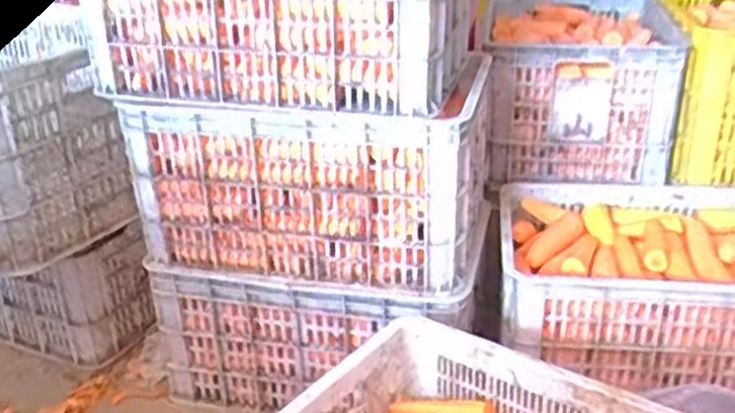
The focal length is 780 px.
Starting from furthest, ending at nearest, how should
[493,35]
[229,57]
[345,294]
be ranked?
[493,35] → [345,294] → [229,57]

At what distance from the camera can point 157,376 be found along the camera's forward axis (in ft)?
4.54

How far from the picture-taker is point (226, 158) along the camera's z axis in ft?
3.62

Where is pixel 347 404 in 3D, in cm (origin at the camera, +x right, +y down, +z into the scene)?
(-2.6, 25.6, 100.3)

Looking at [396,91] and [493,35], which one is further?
[493,35]

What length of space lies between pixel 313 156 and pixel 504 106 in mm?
440

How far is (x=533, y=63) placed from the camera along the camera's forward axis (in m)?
1.32

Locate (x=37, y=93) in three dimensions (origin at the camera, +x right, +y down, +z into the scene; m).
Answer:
(-0.487, -0.167, 1.147)

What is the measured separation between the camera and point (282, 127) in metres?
1.06

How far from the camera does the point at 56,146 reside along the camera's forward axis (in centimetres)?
119.0

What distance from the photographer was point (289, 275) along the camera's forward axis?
117.4cm

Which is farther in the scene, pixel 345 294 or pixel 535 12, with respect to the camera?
pixel 535 12

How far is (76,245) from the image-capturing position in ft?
4.17

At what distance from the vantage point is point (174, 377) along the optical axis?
1.34 metres

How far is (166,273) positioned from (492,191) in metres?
0.59

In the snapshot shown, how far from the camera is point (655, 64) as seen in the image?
4.128ft

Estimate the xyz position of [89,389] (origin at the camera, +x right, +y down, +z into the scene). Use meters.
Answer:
(-0.490, 0.322, 1.369)

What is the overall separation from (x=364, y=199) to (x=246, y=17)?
28.9cm

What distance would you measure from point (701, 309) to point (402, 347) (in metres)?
0.42

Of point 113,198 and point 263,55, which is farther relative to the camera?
point 113,198

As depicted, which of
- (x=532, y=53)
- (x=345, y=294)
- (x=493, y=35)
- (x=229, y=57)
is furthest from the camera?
(x=493, y=35)

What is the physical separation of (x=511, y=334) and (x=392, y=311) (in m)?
0.20

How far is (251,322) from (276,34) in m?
0.47
